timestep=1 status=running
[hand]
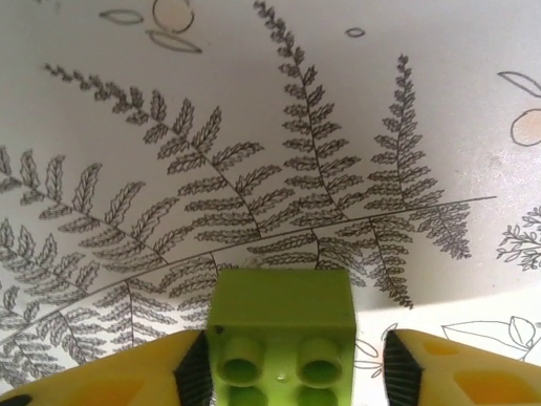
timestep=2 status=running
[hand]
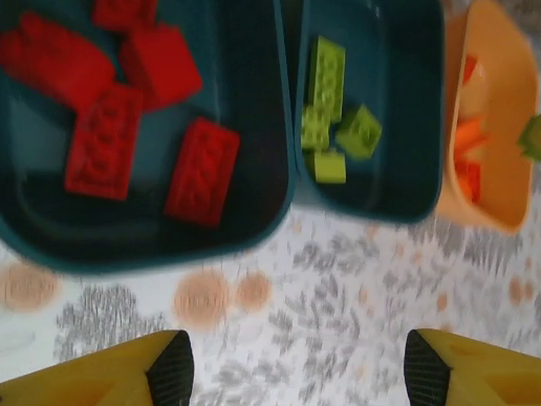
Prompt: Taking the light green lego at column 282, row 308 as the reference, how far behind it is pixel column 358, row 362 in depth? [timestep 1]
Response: The gap is 1 inch.

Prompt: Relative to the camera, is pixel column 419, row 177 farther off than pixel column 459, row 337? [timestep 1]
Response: No.

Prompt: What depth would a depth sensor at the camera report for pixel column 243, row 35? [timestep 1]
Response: It's roughly 3 inches from the lens.

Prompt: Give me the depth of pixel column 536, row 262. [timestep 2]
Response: The camera is 23 inches from pixel column 536, row 262.

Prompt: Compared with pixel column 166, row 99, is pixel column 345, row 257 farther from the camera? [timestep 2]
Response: Yes.

